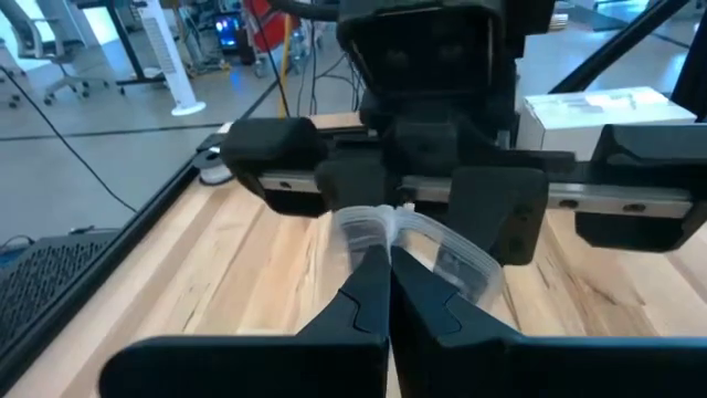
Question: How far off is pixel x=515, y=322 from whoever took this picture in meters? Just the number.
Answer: 0.300

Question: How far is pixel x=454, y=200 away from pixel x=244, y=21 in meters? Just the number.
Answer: 4.107

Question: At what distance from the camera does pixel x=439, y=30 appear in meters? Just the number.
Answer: 0.114

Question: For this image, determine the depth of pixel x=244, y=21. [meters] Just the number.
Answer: 3.607

